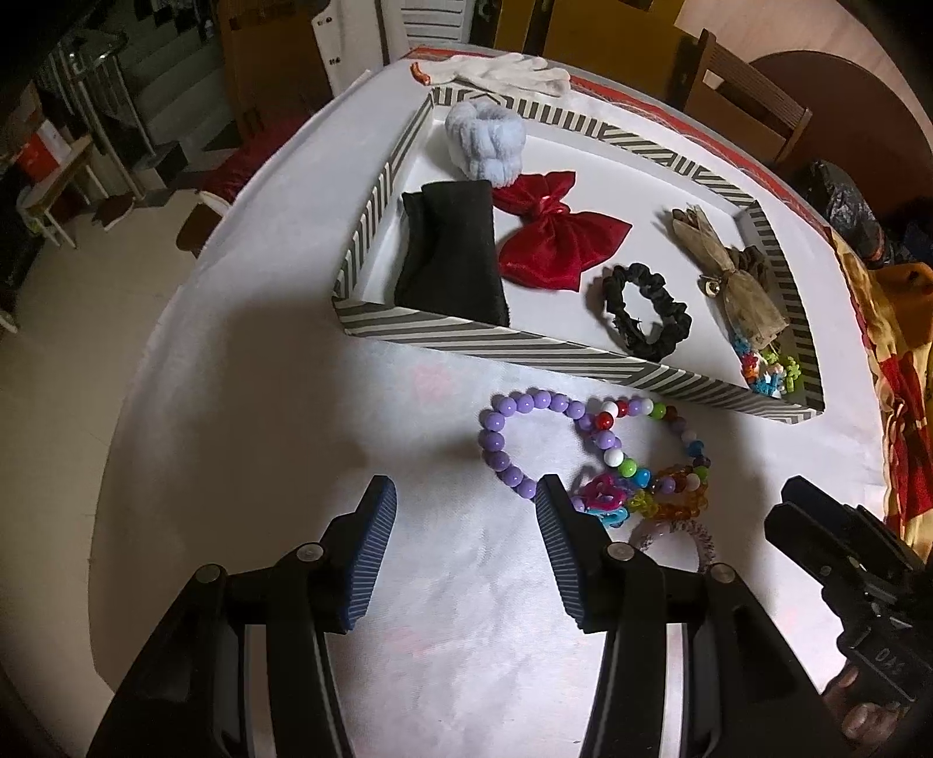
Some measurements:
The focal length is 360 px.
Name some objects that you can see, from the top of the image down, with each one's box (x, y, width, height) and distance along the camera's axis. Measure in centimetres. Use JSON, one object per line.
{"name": "striped box tray", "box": [332, 86, 493, 337], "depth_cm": 15.4}
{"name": "light blue fuzzy scrunchie", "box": [445, 100, 81, 88], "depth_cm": 17.3}
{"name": "red velvet bow", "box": [493, 171, 139, 121], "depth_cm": 19.0}
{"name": "black folded cloth", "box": [395, 180, 115, 147], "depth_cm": 15.5}
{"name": "black scrunchie", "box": [603, 262, 89, 100], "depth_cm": 19.4}
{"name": "colorful plastic bracelet", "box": [571, 472, 74, 56], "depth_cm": 14.8}

